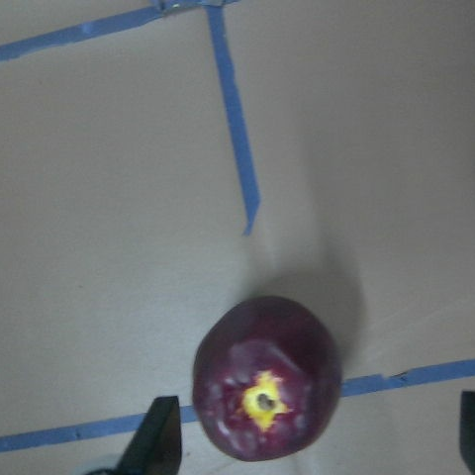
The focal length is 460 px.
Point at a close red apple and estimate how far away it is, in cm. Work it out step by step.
Location: (266, 368)
Edge pixels: (194, 379), (340, 379)
Span in pixels = 340 - 194 = 146 px
True span ≈ 7.0 cm
Depth = focal length × true span / span in pixels = 460 × 7.0 / 146 = 22.1 cm
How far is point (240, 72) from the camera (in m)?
0.250
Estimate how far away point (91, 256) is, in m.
0.263
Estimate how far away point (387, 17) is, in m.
0.241
